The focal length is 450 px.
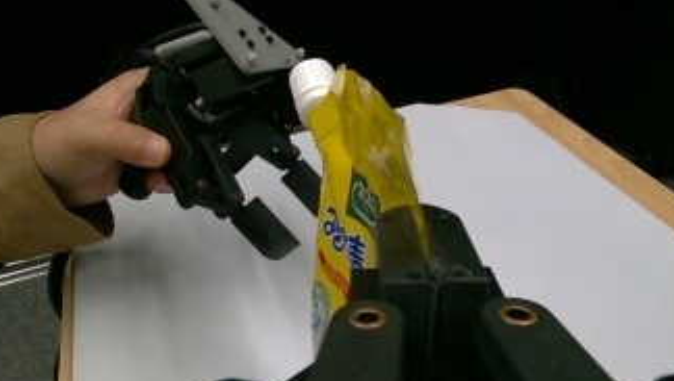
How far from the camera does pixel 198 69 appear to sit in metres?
0.266

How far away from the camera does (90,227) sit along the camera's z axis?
1.091ft

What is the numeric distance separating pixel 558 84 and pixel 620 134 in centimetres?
28.8

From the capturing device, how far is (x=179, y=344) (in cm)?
33.1

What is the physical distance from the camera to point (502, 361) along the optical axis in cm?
6.0

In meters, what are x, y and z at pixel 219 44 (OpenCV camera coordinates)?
(-0.065, -0.081, 0.261)

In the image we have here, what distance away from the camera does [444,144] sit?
1.669ft

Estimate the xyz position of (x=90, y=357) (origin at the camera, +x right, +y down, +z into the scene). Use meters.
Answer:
(-0.173, 0.118, 0.328)

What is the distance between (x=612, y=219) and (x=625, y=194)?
44mm

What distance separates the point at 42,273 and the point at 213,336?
3.897ft

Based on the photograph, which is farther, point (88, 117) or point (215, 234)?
point (215, 234)

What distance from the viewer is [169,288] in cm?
37.1

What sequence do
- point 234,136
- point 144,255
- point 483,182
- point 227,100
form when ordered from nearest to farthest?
point 227,100 < point 234,136 < point 144,255 < point 483,182

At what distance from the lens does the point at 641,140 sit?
144.2 cm

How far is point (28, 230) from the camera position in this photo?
1.015ft

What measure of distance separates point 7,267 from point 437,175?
4.328 ft

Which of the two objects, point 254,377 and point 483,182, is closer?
point 254,377
